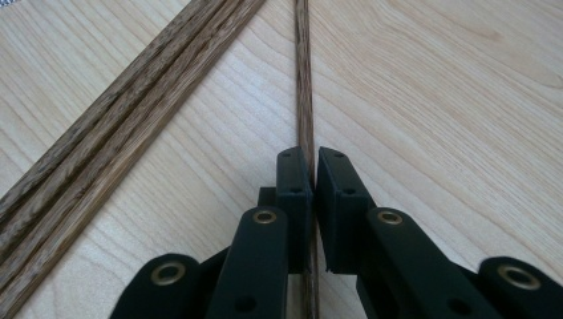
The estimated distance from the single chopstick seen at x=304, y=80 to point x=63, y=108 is one hundred two millimetres.
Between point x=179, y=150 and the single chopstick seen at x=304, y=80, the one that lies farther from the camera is the single chopstick seen at x=304, y=80.
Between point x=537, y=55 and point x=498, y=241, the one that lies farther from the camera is point x=537, y=55.
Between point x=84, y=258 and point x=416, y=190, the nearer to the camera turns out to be point x=84, y=258.
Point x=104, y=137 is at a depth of one hundred nine millimetres.
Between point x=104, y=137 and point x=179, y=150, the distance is twenty-eight millimetres.
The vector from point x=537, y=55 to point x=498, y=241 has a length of one hundred fourteen millimetres.
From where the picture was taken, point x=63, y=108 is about one hundred fifteen millimetres away.
